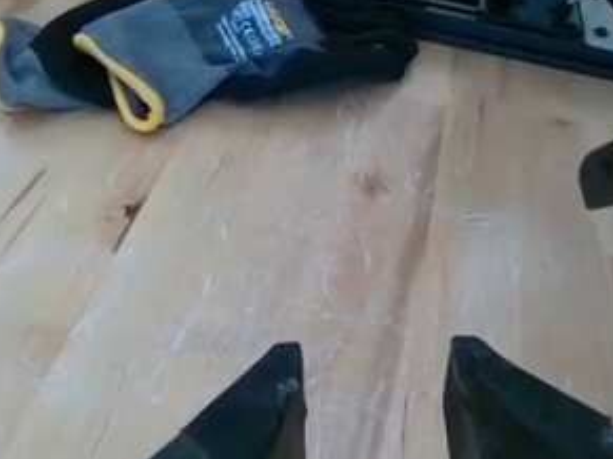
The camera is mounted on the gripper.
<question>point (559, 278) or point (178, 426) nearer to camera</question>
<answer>point (178, 426)</answer>
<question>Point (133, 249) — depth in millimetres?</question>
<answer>about 299 mm</answer>
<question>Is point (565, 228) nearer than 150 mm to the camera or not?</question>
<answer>no</answer>
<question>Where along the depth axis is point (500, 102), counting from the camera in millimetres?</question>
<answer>about 416 mm</answer>
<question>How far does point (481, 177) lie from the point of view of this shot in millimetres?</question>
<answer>about 362 mm</answer>
